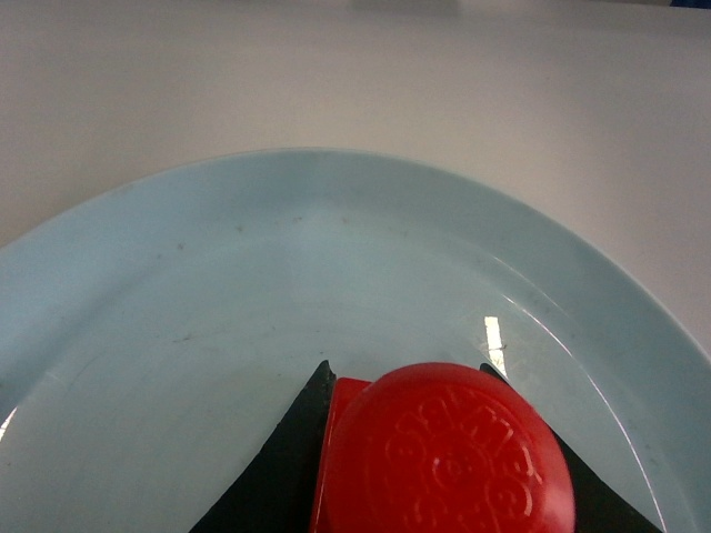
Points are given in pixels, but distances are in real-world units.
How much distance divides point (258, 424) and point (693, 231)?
0.512 feet

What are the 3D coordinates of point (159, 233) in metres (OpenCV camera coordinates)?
(-0.058, -0.012, 0.126)

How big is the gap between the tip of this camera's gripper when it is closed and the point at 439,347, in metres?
0.019

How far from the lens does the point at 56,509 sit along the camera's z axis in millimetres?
93

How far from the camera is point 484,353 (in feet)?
0.381

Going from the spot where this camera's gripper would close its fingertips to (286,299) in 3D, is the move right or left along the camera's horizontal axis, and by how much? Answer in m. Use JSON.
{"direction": "left", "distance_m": 0.030}

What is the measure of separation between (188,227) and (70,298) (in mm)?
35

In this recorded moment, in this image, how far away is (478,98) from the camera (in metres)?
0.190

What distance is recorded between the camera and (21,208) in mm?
140

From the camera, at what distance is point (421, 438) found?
62 millimetres

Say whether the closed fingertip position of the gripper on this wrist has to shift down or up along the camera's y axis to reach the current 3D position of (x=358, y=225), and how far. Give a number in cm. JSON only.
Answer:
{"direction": "up", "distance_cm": 3.8}

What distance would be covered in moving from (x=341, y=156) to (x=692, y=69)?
0.197 metres

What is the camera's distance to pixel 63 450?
99 millimetres

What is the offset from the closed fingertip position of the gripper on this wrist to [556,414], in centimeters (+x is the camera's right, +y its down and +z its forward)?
(3.8, 1.1, 0.8)

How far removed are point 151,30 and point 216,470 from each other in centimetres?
20.0

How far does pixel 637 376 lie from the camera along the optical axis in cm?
10.9

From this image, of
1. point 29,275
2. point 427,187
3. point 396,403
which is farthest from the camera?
point 427,187

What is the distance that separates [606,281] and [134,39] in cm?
21.5

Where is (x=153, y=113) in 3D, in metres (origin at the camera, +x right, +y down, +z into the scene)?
(-0.081, -0.063, 0.171)

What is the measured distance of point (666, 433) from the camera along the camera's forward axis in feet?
0.339

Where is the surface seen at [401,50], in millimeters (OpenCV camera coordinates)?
(18, -106, 207)

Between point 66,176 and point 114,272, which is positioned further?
point 66,176

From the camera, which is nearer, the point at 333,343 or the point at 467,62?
the point at 333,343

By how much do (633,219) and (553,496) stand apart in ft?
0.416

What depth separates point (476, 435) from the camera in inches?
2.43

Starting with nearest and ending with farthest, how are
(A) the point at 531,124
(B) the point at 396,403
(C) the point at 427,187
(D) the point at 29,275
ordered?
1. (B) the point at 396,403
2. (D) the point at 29,275
3. (C) the point at 427,187
4. (A) the point at 531,124
